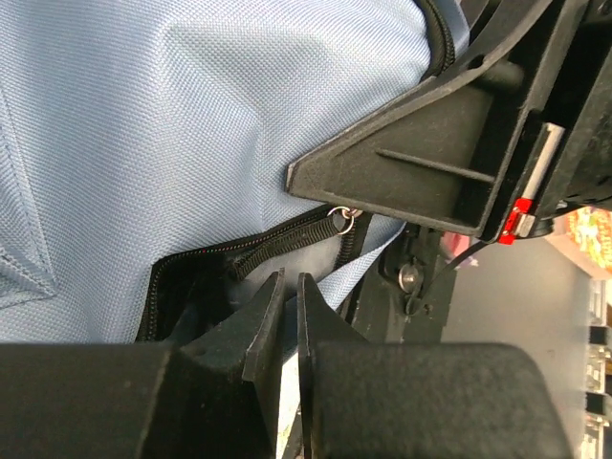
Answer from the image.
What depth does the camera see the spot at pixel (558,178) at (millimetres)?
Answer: 144 mm
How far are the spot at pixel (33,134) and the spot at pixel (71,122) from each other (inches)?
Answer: 0.5 in
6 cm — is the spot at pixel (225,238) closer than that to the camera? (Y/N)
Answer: N
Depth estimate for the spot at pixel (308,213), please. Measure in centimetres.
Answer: 15.1 cm
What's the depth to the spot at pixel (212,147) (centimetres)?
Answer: 12.3 cm
